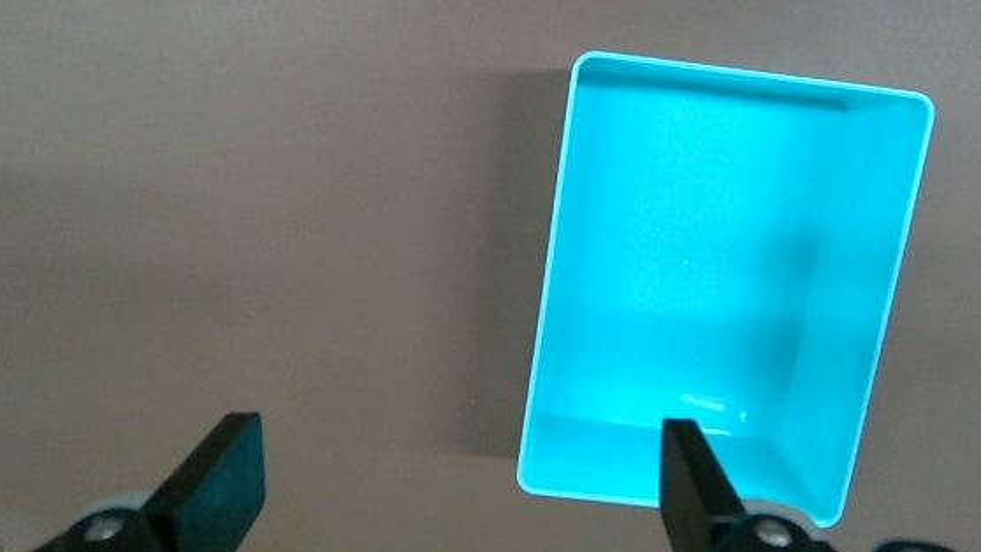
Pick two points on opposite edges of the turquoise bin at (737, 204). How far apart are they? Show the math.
Actual size ≈ 25.3 cm
Edges: (547, 268), (886, 314)
Apparent size = √((886 − 547)² + (314 − 268)²) = 342 px
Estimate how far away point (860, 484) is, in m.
0.597
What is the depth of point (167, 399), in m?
0.596
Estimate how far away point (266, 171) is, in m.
0.565
